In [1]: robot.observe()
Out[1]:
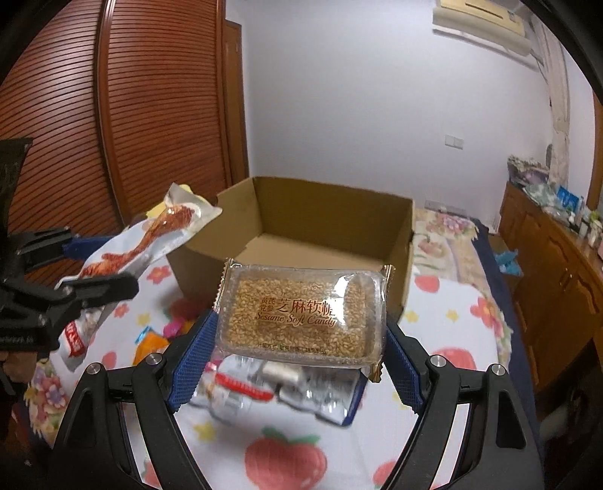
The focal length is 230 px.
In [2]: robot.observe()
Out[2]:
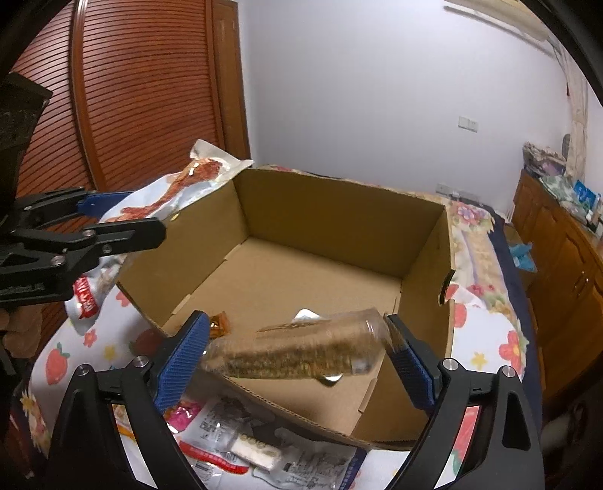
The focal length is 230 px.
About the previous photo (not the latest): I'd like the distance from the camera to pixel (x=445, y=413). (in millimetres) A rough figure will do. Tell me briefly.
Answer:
Pixel (x=445, y=413) is at a depth of 44 mm.
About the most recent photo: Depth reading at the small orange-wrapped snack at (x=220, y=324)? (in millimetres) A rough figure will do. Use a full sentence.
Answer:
The scene depth at the small orange-wrapped snack at (x=220, y=324) is 248 mm.
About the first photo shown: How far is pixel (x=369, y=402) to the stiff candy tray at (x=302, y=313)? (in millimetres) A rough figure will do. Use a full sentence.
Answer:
Taking depth into account, pixel (x=369, y=402) and the stiff candy tray at (x=302, y=313) are 181 mm apart.
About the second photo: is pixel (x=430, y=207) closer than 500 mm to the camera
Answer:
Yep
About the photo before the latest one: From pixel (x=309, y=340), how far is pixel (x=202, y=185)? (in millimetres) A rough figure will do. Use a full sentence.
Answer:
Taking depth into account, pixel (x=309, y=340) and pixel (x=202, y=185) are 1190 mm apart.
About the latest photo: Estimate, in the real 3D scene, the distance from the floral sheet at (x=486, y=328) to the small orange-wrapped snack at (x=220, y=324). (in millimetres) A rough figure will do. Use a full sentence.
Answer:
The segment joining the floral sheet at (x=486, y=328) and the small orange-wrapped snack at (x=220, y=324) has a length of 340 mm.
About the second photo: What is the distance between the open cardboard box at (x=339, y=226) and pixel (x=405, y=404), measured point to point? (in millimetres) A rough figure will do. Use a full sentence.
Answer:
A straight line from the open cardboard box at (x=339, y=226) to pixel (x=405, y=404) would be 228 mm long.
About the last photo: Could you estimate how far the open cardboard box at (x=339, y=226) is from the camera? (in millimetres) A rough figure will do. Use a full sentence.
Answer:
The estimated depth of the open cardboard box at (x=339, y=226) from the camera is 300 mm.
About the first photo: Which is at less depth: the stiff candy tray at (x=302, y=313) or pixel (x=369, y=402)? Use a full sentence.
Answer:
From the camera's viewpoint, the closer of the stiff candy tray at (x=302, y=313) and pixel (x=369, y=402) is the stiff candy tray at (x=302, y=313).
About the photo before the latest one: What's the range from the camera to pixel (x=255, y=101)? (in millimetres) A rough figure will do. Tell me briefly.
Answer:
Pixel (x=255, y=101) has a depth from the camera of 1907 mm.
